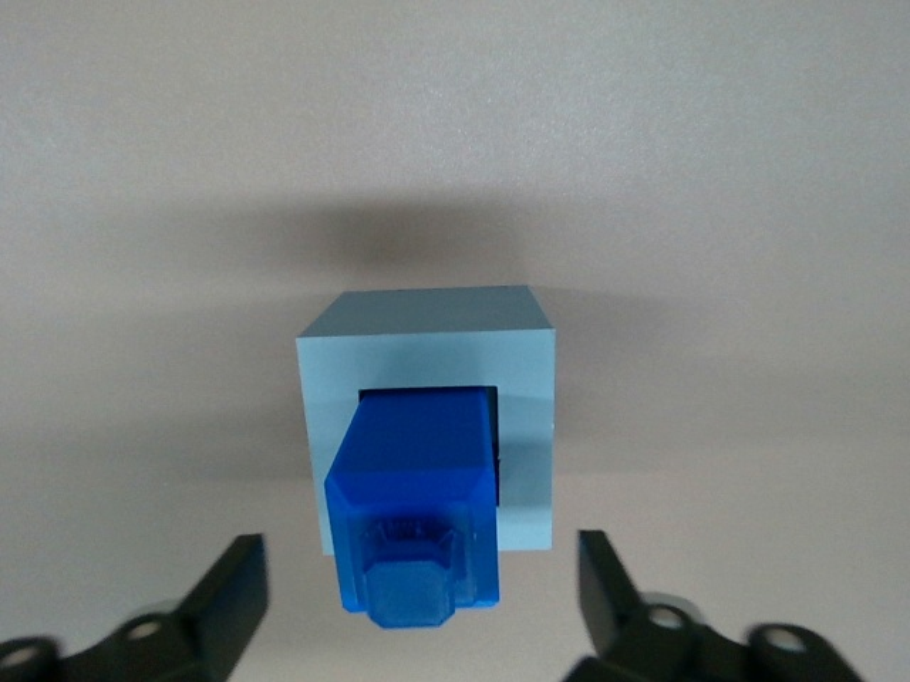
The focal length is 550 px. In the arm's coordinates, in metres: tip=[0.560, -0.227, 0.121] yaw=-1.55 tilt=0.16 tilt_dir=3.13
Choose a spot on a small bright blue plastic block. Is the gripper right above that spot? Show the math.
Small bright blue plastic block: at (414, 498)
Where the gripper would land: (426, 529)
Error right in the picture ≈ -0.002 m
Error up in the picture ≈ 0.018 m
Picture right, in the arm's axes = (cos(yaw), sin(yaw)) = (cos(-1.55), sin(-1.55)) = (0.021, -1.000)
Picture up, in the arm's axes = (-sin(yaw), cos(yaw)) = (1.000, 0.021)
Move = error right × picture right + error up × picture up = -0.002 × (0.021, -1.000) + 0.018 × (1.000, 0.021) = (0.018, 0.002) m
Target = tip + move = (0.560, -0.227) + (0.018, 0.002) = (0.578, -0.225) m
Distance to move = √(0.018² + 0.002²) = 0.018 m
Lined up (within 0.02 m)? 0.018 < 0.02, so yes
